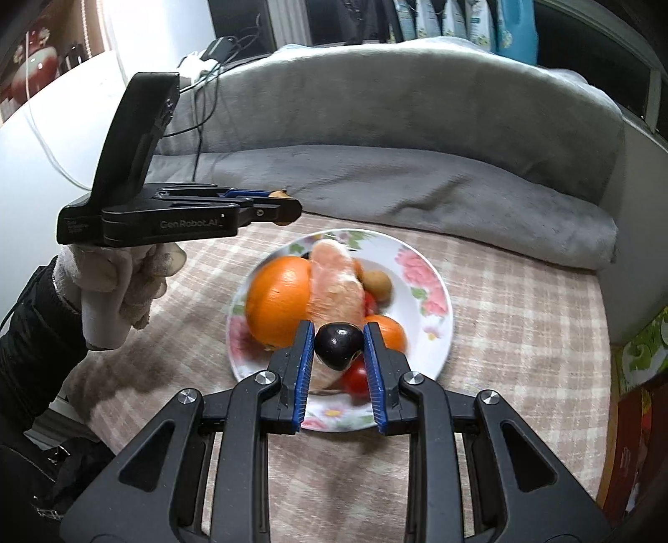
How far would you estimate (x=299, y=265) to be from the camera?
0.187 m

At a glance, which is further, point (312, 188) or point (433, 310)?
point (312, 188)

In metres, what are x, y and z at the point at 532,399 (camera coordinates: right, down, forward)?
(0.159, 0.110, 0.140)

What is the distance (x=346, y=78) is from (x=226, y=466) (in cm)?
31.6

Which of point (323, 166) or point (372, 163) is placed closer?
point (372, 163)

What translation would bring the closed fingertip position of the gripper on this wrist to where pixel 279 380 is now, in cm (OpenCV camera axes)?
(-2.0, 0.3, -5.0)

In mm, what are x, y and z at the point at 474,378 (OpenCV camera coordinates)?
(109, 90, 166)

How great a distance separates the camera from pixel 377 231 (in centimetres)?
29.0

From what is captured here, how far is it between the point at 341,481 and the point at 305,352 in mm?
120

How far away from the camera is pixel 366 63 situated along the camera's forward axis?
0.209 meters

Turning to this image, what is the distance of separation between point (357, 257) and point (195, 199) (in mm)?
150

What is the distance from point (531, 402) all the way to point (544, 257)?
0.519ft

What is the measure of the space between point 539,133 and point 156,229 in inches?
13.18

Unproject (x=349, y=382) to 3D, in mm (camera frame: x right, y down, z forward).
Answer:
(9, 76, 152)

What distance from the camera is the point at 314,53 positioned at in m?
0.223

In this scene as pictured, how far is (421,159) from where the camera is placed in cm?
25.3

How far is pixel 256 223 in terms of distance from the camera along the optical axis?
0.335 meters

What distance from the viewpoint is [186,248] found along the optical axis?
1.061ft

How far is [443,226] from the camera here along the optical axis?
0.264 m

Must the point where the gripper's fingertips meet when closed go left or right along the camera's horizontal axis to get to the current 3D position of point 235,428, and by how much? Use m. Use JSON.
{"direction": "left", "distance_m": 0.028}

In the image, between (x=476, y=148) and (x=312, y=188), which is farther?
(x=312, y=188)

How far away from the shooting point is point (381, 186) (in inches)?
11.00

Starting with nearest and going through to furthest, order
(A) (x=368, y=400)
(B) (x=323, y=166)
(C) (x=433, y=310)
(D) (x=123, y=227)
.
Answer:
(D) (x=123, y=227) < (A) (x=368, y=400) < (C) (x=433, y=310) < (B) (x=323, y=166)

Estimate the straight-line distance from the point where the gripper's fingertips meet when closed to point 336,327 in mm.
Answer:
9

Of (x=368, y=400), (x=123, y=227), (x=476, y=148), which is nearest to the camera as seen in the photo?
(x=123, y=227)

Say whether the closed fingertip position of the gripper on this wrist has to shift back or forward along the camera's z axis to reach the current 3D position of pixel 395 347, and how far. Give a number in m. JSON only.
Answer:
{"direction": "forward", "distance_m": 0.033}

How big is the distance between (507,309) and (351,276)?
0.158 meters
